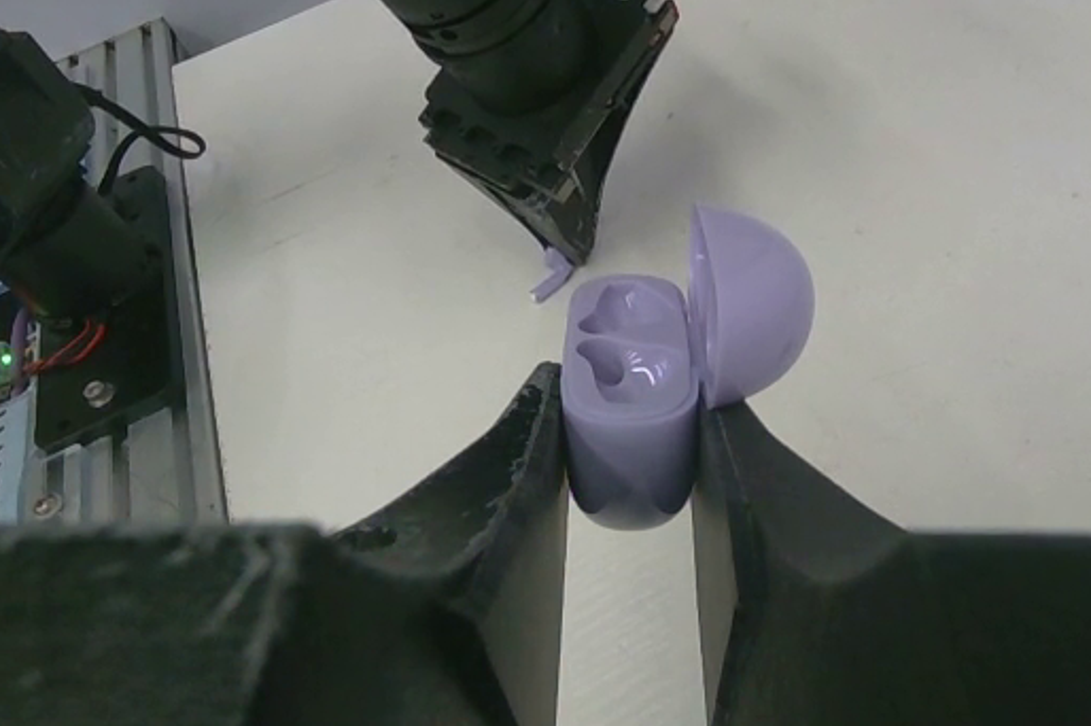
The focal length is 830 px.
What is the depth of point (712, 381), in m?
0.115
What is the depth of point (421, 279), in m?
0.415
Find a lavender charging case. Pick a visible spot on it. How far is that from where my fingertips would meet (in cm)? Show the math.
Where the fingertips would meet: pixel (634, 383), depth: about 14.9 cm
Lavender charging case: pixel (646, 355), depth: about 12.5 cm
Ahead = object depth - fingertip depth = 12.5 - 14.9 = -2.4 cm
Right of the fingertips: about 0.2 cm
Down from the fingertips: about -0.7 cm
Total distance = sqrt(ahead^2 + right^2 + down^2) = sqrt((-2.4)^2 + 0.2^2 + (-0.7)^2) = 2.5 cm
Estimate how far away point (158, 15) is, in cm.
66.2
